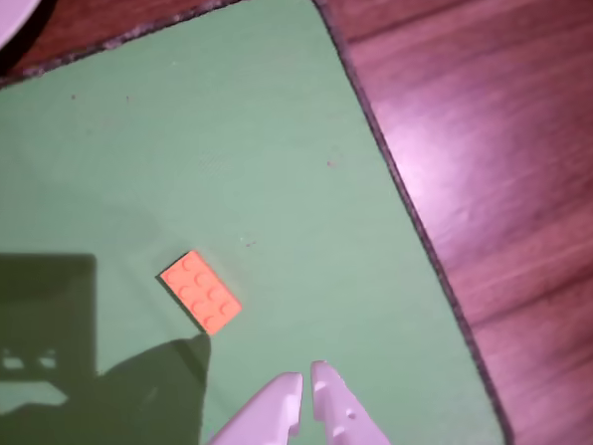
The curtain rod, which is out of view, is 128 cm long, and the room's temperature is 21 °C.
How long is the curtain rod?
128 cm
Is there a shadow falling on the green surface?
Yes, a dark shadow falls on the green surface.
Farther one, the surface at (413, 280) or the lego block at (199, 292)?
I'd go with the surface at (413, 280).
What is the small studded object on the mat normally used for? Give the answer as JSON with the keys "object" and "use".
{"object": "toy building brick", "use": "snapping together with other bricks to build models"}
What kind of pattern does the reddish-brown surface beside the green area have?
A streaky wood grain
